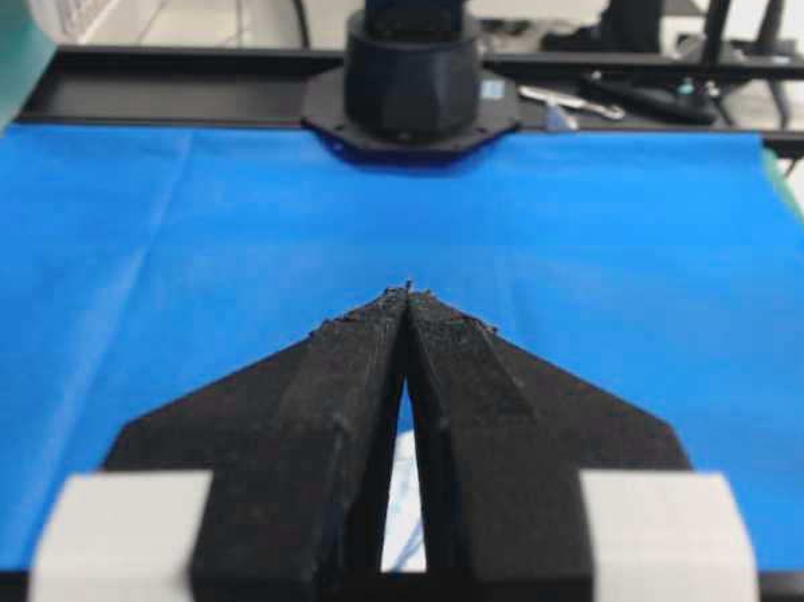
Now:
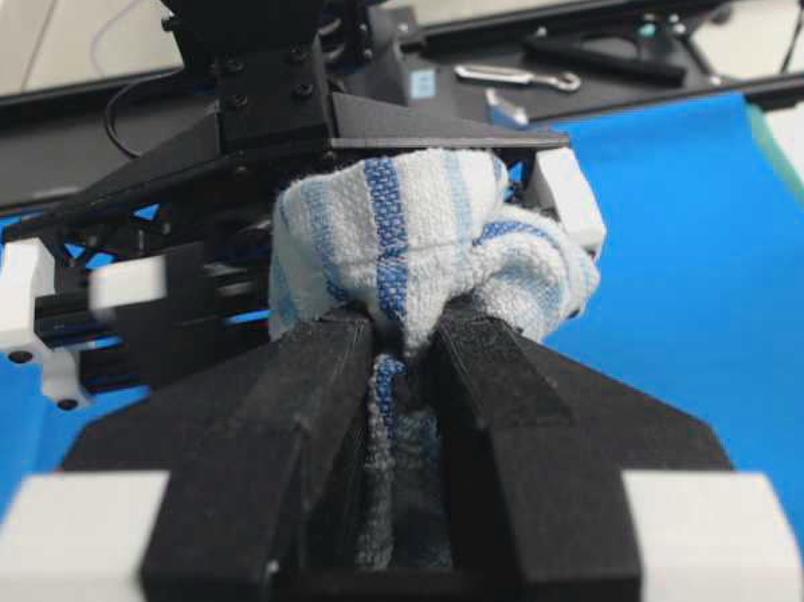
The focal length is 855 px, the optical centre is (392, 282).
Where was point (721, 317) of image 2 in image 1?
[714, 280]
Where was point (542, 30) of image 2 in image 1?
[598, 74]
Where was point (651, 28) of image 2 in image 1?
[689, 88]
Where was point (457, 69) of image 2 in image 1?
[521, 89]
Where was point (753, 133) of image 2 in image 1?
[766, 170]
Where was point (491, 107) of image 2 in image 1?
[549, 110]
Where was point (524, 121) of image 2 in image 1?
[574, 126]
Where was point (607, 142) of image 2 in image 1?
[640, 153]
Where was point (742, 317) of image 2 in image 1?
[732, 282]
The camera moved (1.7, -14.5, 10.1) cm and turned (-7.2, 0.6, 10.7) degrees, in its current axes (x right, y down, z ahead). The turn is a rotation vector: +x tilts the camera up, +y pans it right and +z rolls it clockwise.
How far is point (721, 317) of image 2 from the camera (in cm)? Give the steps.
Match in image 1: (714, 280)
Lens distortion: small
Without the rotation = (714, 280) rotated by (7.2, -0.6, -10.7) degrees = (692, 113)
Disparity in y = 113 - 317 = -204 px
Pixels from centre = 113 - 282 = -169 px
Depth = (focal length × move down - pixels from centre × move ahead) / disparity = (855 × (-14.5) - (-169) × 10.1) / (-204) = (-12397.5 - (-1706.9)) / (-204) = -10690.6 / (-204) = 52.4 cm
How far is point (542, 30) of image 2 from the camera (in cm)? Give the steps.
Match in image 1: (598, 74)
Lens distortion: small
Without the rotation = (598, 74) rotated by (7.2, -0.6, -10.7) degrees = (543, -79)
Disparity in y = -79 - 30 = -109 px
Pixels from centre = -79 - 282 = -361 px
Depth = (focal length × move down - pixels from centre × move ahead) / disparity = (855 × (-14.5) - (-361) × 10.1) / (-109) = (-12397.5 - (-3646.1)) / (-109) = -8751.4 / (-109) = 80.3 cm
